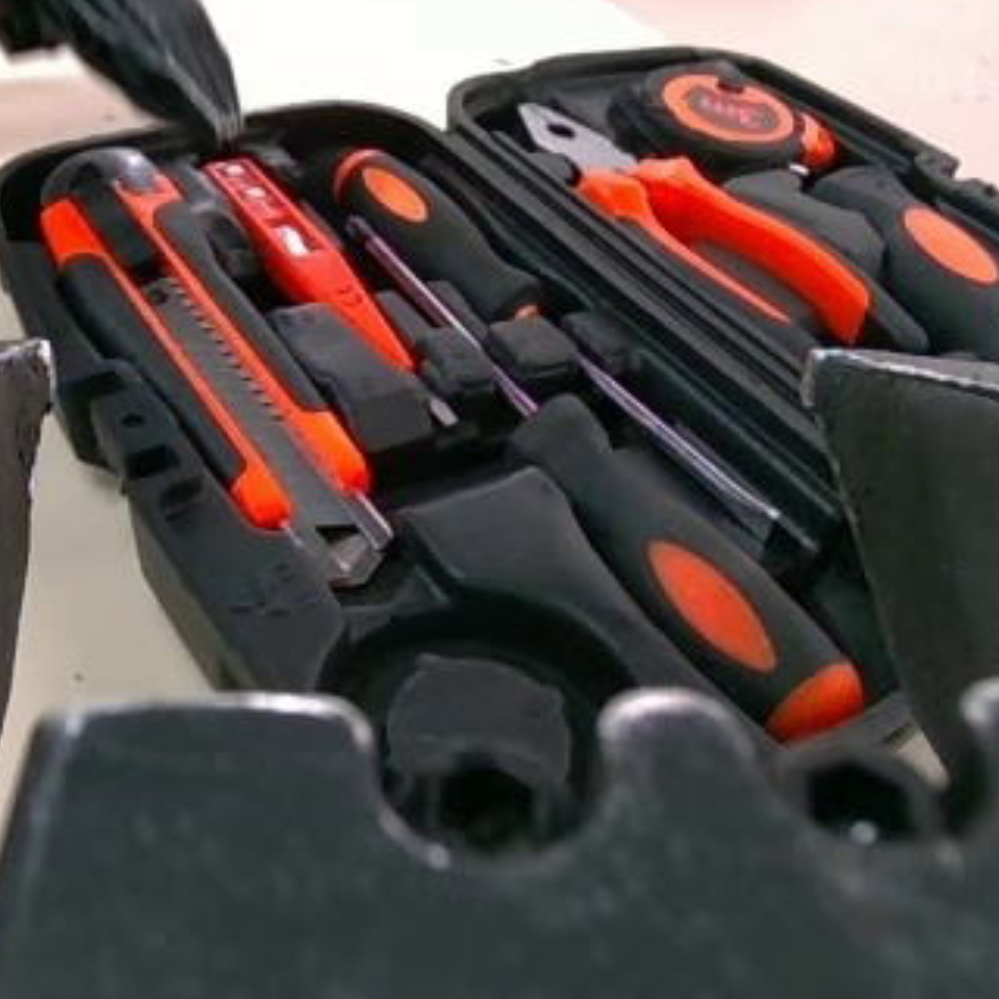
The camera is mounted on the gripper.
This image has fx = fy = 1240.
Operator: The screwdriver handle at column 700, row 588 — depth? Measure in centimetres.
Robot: That's 23.9 centimetres.
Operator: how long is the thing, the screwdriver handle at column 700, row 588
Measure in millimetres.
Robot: Roughly 90 millimetres at its longest.
